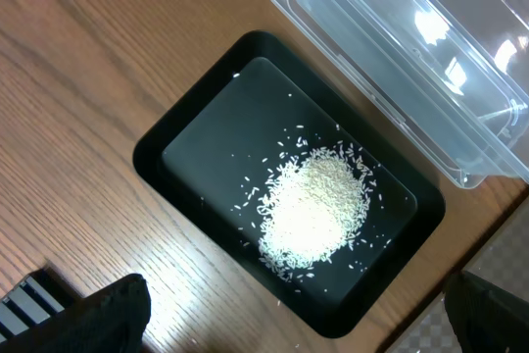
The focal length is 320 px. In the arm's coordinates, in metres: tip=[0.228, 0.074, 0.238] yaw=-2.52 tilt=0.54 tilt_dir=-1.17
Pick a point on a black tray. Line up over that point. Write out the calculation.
Black tray: at (259, 96)
Going straight down, the gripper lands at: (263, 223)
Gap right in the image ≈ -0.007 m
Gap up in the image ≈ 0.138 m
Image right, in the arm's axes = (cos(yaw), sin(yaw)) = (cos(-2.52), sin(-2.52)) = (-0.813, -0.582)
Image up, in the arm's axes = (-sin(yaw), cos(yaw)) = (0.582, -0.813)
Move = gap right · image right + gap up · image up = -0.007 · (-0.813, -0.582) + 0.138 · (0.582, -0.813) = (0.086, -0.108) m
New position = tip + move = (0.228, 0.074) + (0.086, -0.108) = (0.314, -0.034) m
Length of the move = √(0.086² + (-0.108)²) = 0.138 m
Lined up already (within 0.02 m)? 0.138 ≥ 0.02, so no
